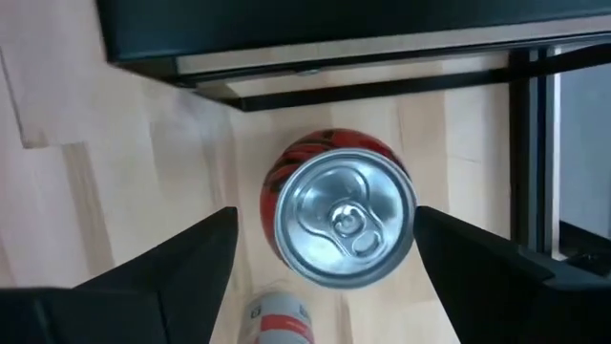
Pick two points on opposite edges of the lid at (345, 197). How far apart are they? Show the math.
Physical size ≈ 5.3 cm
Opposite edges: (338, 286), (350, 148)
Apparent size = sqrt((350 - 338)^2 + (286 - 148)^2) = 139 px
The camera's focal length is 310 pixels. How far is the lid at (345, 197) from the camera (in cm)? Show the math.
Depth = focal length * physical size / apparent size = 310 * 5.3 / 139 = 11.8 cm
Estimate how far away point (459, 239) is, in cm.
8.2
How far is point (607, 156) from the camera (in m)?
0.244
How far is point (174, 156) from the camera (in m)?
0.226
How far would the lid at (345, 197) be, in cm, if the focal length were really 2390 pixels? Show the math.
Depth = focal length * physical size / apparent size = 2390 * 5.3 / 139 = 91.1 cm
